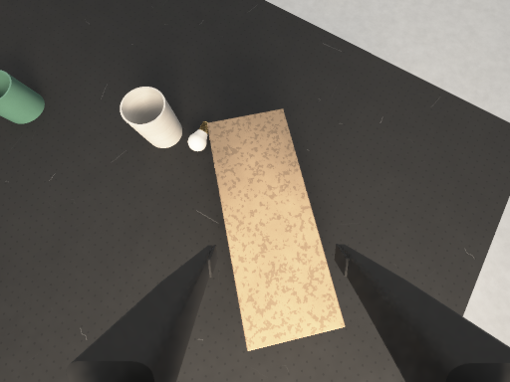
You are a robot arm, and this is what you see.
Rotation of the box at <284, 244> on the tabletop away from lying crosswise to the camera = 78°
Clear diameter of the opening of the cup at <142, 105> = 5 centimeters
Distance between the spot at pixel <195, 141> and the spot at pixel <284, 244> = 17 centimeters
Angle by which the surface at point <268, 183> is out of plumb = 90°
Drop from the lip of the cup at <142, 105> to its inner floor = 5 centimeters
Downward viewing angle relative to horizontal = 76°
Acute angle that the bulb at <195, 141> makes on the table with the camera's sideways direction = 66°
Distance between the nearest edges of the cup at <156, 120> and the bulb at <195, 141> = 2 centimeters
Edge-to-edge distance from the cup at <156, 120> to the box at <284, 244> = 6 centimeters
